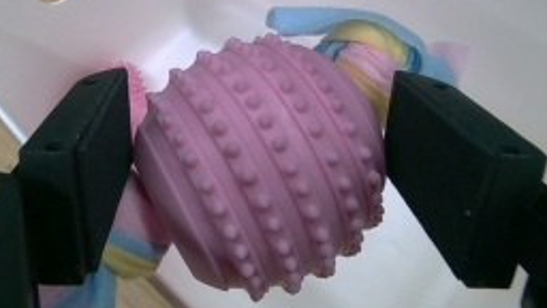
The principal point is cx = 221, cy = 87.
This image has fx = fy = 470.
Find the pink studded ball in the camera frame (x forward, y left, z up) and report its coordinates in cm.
(8.6, -0.7, -1.4)
